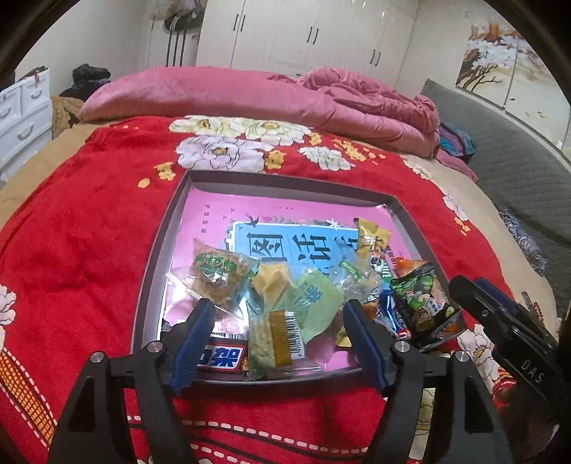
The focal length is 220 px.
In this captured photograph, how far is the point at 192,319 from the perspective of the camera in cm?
9.2

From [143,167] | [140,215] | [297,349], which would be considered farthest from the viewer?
[143,167]

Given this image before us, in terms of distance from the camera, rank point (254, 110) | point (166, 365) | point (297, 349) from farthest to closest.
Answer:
1. point (254, 110)
2. point (297, 349)
3. point (166, 365)

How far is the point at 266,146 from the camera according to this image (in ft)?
1.146

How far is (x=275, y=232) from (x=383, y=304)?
0.134 meters

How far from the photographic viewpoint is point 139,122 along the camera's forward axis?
0.373 meters

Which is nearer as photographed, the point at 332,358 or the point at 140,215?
the point at 332,358

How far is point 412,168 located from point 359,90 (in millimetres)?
530

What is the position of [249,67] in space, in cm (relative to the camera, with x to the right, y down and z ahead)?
(-35.0, -193.9, 181.4)

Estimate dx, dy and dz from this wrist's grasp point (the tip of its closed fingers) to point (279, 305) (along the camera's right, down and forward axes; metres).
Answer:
(-0.001, 0.006, 0.014)

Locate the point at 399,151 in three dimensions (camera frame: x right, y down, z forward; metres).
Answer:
(0.462, -0.367, 0.719)

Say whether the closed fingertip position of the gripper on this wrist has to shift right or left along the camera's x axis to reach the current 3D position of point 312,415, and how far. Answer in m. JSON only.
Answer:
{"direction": "right", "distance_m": 0.023}

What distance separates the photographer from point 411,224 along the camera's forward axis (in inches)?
10.81

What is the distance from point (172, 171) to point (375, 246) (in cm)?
27.5

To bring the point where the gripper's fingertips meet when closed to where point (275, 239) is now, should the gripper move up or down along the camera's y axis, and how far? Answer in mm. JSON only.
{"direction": "up", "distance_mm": 40}

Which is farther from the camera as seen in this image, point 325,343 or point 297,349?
point 325,343

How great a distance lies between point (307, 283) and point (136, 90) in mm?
658

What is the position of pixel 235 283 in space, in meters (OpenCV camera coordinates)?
(-0.033, 0.028, 0.154)

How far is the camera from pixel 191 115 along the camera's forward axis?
440 millimetres

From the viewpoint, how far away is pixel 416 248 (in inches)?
10.22

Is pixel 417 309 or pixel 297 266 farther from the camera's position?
pixel 297 266

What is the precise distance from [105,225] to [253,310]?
0.631 ft

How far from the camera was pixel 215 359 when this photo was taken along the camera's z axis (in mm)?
124

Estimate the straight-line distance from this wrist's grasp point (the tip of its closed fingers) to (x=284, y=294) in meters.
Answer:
0.019

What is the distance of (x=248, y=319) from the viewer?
14.4 cm

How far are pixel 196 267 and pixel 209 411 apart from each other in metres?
0.107

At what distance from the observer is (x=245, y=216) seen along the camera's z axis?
24.8cm
